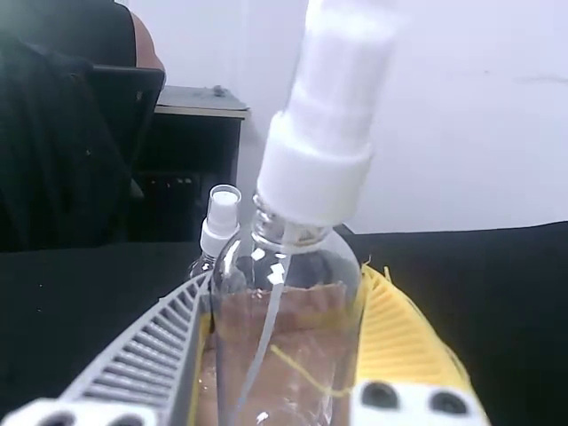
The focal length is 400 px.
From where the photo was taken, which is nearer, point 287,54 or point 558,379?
point 558,379

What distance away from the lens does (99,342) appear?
1.057ft

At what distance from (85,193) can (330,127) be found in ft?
2.101

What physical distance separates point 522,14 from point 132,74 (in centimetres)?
77.1

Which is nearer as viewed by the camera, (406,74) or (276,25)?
(406,74)

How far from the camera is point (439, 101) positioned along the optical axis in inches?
40.58

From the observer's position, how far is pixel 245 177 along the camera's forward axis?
205.9 cm

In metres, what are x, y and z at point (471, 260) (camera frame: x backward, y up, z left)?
(-0.551, -0.071, -0.269)

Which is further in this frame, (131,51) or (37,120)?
(131,51)

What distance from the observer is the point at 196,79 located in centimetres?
196.3

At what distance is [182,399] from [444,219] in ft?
3.405

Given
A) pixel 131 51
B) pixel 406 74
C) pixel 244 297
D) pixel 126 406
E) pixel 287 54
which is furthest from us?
pixel 287 54

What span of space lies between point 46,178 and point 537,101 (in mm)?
887

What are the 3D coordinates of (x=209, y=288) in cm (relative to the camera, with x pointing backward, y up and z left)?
(-11.5, -2.3, 1.8)

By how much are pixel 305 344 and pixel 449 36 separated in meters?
1.090

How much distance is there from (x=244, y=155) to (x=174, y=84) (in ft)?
1.549

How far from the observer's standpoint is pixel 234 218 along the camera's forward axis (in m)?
0.230

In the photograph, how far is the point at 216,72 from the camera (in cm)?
198.6

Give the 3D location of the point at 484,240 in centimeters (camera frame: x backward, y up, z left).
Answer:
(-61.5, -5.0, -31.9)

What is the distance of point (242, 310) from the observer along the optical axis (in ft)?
0.344

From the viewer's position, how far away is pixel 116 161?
667 millimetres

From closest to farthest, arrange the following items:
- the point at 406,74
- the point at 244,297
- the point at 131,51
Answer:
the point at 244,297
the point at 131,51
the point at 406,74

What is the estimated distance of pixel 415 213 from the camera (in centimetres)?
111.7
